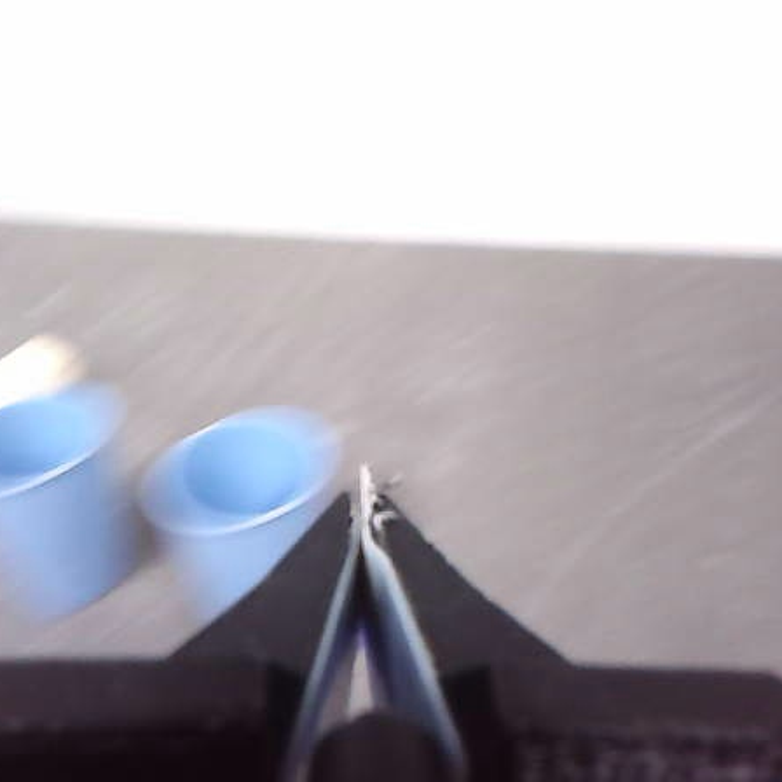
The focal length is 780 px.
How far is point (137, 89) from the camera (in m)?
0.829
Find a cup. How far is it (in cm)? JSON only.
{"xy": [39, 498], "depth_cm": 39.9}
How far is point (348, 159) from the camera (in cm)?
80.9
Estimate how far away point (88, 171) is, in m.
0.905
